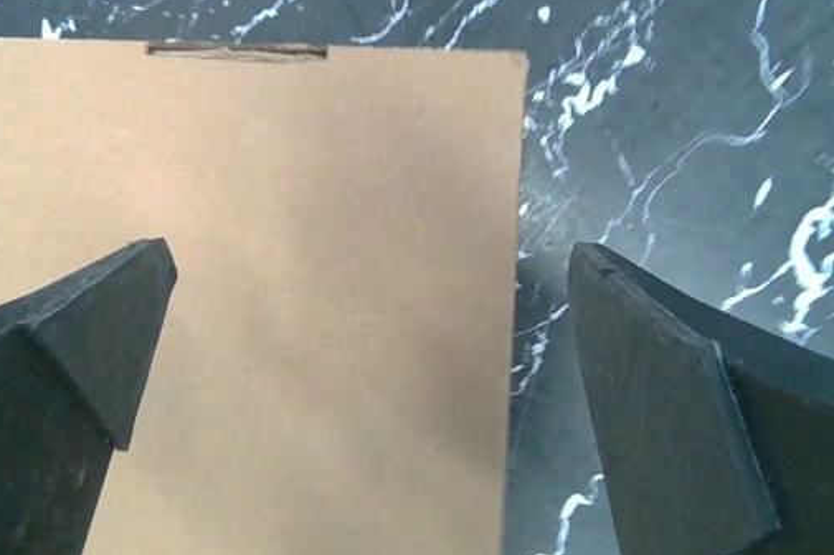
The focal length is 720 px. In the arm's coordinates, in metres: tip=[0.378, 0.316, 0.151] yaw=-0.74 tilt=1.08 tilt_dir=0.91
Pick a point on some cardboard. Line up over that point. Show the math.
Cardboard: pixel (314, 166)
Where the gripper would land: (401, 275)
Error right in the picture ≈ -0.025 m
Error up in the picture ≈ 0.033 m
Picture right, in the arm's axes = (cos(yaw), sin(yaw)) = (cos(-0.74), sin(-0.74)) = (0.738, -0.674)
Picture up, in the arm's axes = (-sin(yaw), cos(yaw)) = (0.674, 0.738)
Move = error right · picture right + error up · picture up = -0.025 · (0.738, -0.674) + 0.033 · (0.674, 0.738) = (0.004, 0.041) m
Goal = tip + move = (0.378, 0.316) + (0.004, 0.041) = (0.382, 0.357) m
Length of the move = √(0.004² + 0.041²) = 0.041 m
Lined up already (within 0.02 m)? 0.041 ≥ 0.02, so no
